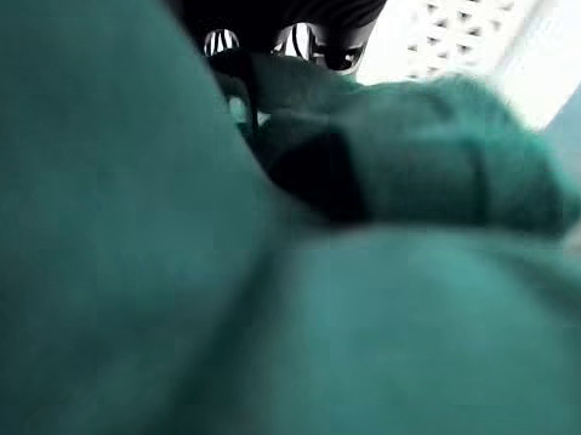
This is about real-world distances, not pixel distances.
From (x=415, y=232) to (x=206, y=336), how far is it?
0.059 metres

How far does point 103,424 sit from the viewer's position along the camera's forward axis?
0.278ft

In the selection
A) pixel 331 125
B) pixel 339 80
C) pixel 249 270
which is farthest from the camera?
pixel 339 80

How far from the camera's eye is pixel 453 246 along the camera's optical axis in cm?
5.4

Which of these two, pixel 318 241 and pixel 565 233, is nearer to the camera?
pixel 318 241

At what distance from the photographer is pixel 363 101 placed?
0.077 meters

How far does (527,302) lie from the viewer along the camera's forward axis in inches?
4.31

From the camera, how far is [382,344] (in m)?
0.109

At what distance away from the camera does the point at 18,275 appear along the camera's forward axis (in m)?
0.081

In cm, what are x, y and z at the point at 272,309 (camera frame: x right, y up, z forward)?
(-0.2, -1.0, 4.2)

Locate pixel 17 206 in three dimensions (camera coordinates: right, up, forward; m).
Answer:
(-0.066, 0.003, 0.085)

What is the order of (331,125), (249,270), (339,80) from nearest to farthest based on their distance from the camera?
1. (249,270)
2. (331,125)
3. (339,80)

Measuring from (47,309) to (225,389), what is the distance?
0.047m

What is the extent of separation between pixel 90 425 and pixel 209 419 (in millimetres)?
29

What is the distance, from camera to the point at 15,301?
7.9cm

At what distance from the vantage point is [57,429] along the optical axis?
0.078 m

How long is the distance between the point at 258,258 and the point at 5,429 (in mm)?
74

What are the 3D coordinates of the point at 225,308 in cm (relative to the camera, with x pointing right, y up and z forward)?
(-1.7, -2.4, 9.7)

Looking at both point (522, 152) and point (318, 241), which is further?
point (522, 152)

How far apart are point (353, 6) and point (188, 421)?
137mm

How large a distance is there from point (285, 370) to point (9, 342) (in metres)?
0.065

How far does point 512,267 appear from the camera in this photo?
5.0cm
